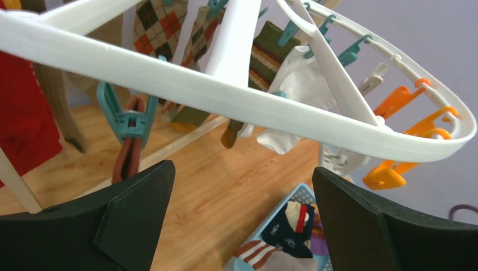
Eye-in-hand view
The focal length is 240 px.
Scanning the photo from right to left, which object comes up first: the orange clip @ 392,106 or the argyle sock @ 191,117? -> the orange clip
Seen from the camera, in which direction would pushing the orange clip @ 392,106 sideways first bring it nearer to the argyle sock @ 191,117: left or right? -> left
